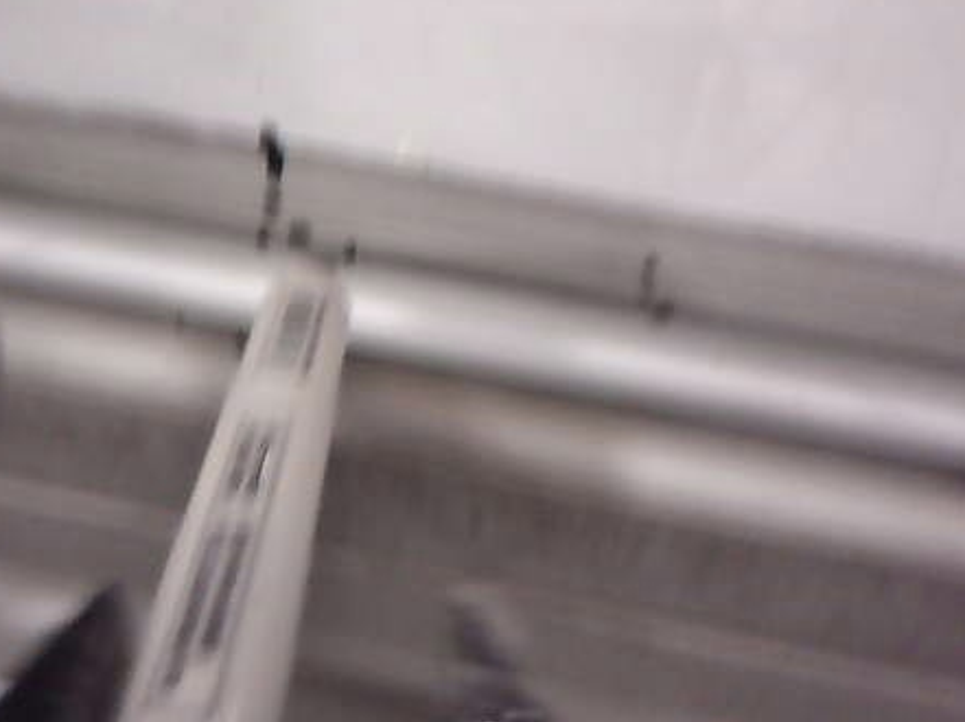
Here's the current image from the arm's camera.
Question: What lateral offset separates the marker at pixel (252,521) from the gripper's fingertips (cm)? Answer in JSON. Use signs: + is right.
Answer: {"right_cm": -0.4}

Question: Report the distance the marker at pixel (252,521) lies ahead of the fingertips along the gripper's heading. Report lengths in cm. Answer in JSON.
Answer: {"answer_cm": 1.3}

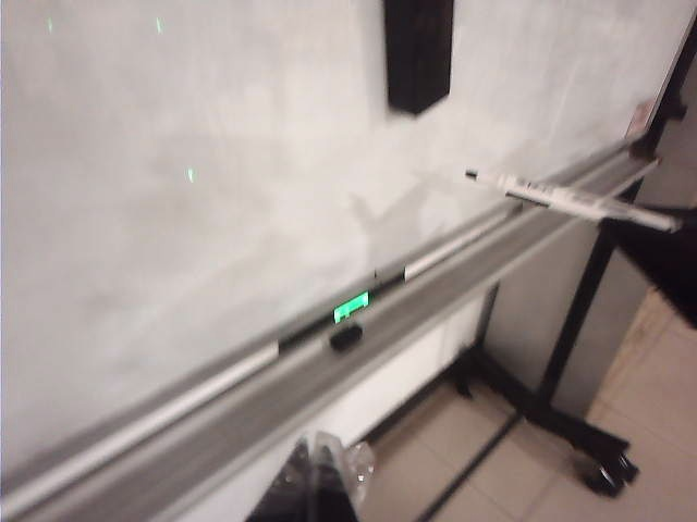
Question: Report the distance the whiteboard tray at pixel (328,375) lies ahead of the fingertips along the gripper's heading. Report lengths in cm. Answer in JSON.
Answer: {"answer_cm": 28.1}

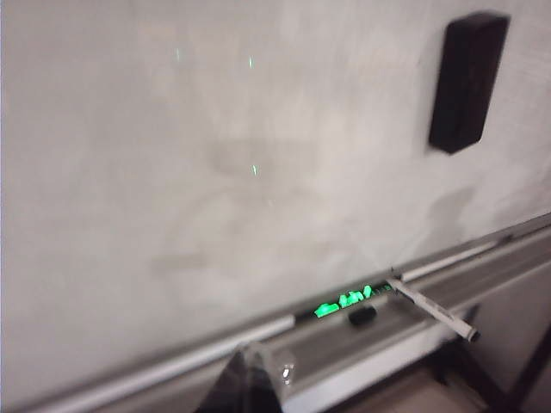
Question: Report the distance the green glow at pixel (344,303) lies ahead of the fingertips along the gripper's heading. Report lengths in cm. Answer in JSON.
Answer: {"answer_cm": 30.4}

